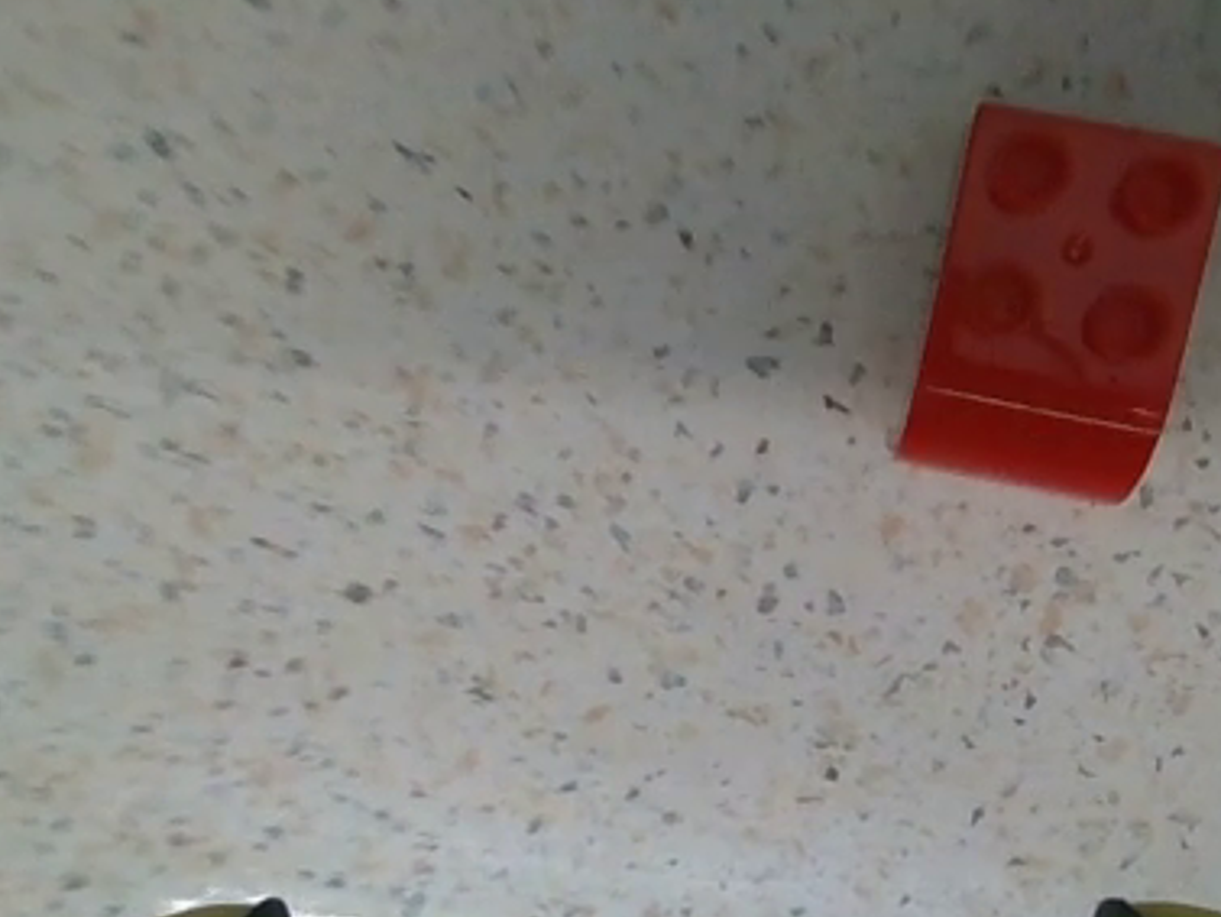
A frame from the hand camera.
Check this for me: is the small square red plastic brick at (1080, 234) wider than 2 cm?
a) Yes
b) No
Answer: a
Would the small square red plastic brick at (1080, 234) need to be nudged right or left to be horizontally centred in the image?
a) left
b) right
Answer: a
